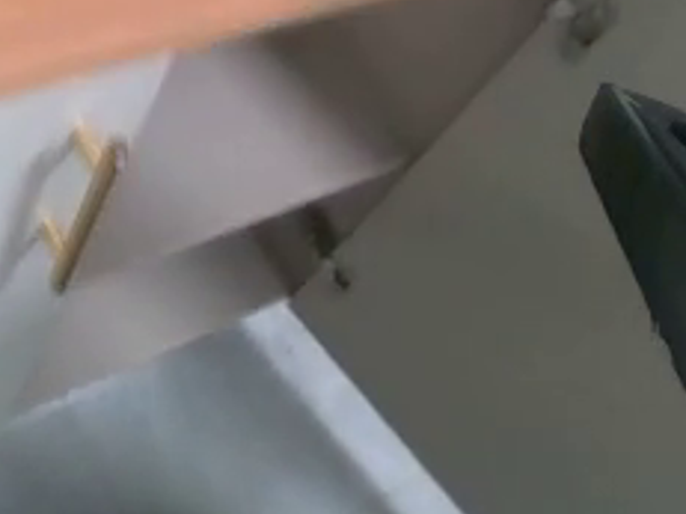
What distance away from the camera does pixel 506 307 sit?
0.900m

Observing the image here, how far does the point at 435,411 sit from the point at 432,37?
1.299 feet

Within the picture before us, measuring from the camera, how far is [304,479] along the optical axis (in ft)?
3.796

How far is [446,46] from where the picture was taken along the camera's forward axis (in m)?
0.823

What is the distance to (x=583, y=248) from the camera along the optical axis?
81.0 cm

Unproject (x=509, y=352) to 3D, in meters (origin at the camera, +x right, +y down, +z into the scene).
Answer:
(0.143, 0.083, 0.924)

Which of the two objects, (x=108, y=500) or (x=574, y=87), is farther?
(x=108, y=500)

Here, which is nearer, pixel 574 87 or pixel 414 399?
pixel 574 87

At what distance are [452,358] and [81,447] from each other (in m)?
0.406

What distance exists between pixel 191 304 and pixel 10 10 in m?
0.721

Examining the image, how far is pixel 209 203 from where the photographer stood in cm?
77.5

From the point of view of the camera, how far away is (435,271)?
935 mm

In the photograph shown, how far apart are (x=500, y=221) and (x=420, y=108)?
120 mm

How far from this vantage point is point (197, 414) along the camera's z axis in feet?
3.677

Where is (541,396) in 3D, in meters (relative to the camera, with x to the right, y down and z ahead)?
(0.171, 0.122, 0.926)

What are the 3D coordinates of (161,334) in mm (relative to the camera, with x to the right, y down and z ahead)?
(-189, 80, 1002)

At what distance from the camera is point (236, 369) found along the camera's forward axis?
45.88 inches

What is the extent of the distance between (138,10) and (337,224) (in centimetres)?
65.6

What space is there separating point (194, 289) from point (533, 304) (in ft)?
1.171

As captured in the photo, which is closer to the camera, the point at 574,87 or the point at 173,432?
the point at 574,87

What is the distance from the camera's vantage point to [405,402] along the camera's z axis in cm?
105.8
